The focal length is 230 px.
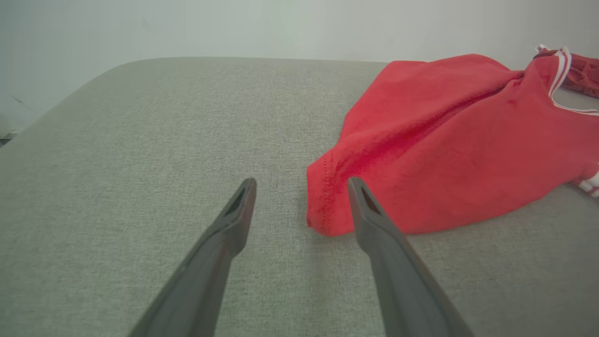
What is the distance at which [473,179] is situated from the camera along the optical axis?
0.188 m

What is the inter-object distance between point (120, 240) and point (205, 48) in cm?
54.8

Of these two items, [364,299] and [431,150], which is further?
[431,150]

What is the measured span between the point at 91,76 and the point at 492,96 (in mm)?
847

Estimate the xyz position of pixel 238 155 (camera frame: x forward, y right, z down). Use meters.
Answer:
(0.213, -0.057, -0.022)

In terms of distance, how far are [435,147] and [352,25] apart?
0.492 m

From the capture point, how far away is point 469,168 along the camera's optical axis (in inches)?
7.48

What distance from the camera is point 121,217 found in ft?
0.555

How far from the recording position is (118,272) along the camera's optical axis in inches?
5.76

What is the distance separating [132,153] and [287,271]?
0.601 ft

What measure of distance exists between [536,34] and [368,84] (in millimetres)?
638

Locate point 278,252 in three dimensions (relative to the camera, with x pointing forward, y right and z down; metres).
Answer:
(0.159, -0.014, 0.051)

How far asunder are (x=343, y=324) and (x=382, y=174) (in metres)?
0.108

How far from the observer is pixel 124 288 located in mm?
141

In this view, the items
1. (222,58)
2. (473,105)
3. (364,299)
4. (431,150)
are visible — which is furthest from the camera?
(222,58)

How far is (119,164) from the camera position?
0.666 feet

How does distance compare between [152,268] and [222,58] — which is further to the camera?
[222,58]

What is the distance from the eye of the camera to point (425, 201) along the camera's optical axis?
0.174 metres

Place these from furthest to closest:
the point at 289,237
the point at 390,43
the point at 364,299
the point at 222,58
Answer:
the point at 390,43
the point at 222,58
the point at 289,237
the point at 364,299

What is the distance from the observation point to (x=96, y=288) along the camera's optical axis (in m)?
0.140

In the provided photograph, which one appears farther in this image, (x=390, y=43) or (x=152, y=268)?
(x=390, y=43)

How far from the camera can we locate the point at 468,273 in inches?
6.16

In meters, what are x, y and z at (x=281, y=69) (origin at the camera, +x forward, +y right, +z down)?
(0.357, -0.028, -0.173)
